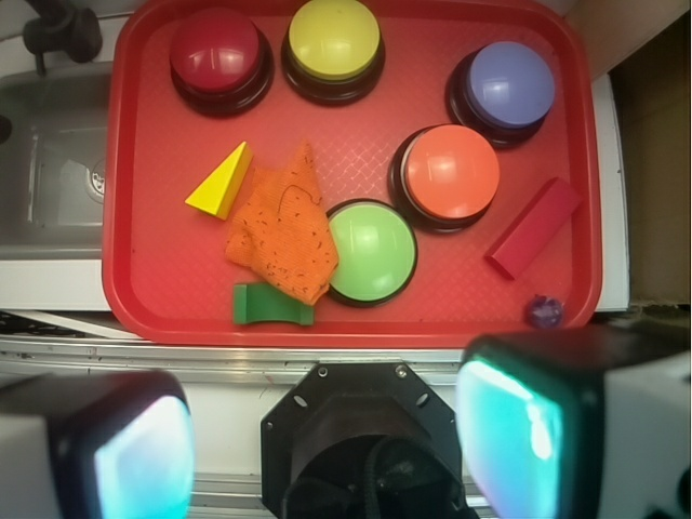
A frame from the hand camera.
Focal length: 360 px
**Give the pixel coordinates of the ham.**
The camera can't see the ham from here.

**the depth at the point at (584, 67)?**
299 mm

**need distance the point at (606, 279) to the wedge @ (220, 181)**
352 mm

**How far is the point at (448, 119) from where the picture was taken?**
299 mm

